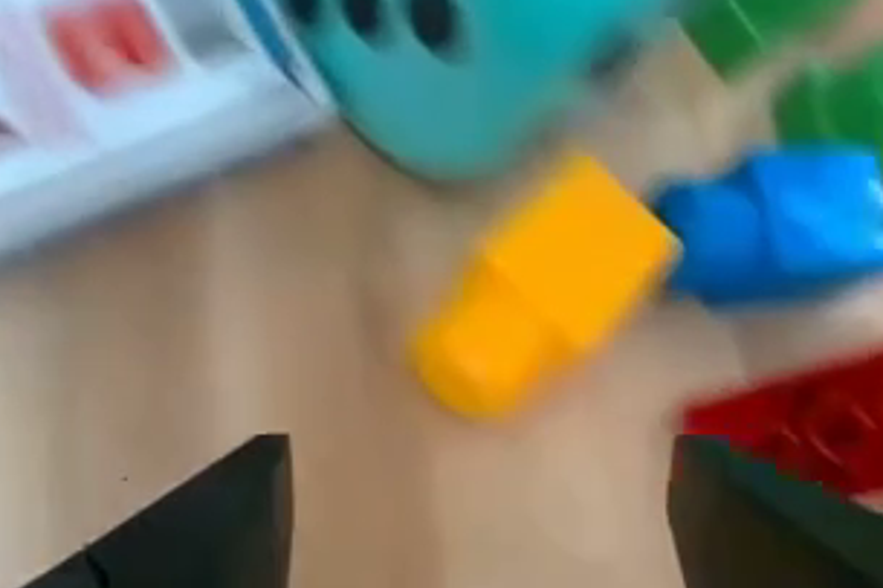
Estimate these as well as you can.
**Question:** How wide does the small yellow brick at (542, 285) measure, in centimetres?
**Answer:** 3.3cm wide.

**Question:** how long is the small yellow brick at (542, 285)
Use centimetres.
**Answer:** That's around 6.1cm.

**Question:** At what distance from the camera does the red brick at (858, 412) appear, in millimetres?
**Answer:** Depth: 209mm.

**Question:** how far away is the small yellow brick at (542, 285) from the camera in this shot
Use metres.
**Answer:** Depth: 0.194m.

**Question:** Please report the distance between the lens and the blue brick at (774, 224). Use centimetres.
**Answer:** The blue brick at (774, 224) sits about 21.7cm away.

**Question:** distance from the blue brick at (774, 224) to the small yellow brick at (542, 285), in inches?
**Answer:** 2.5in

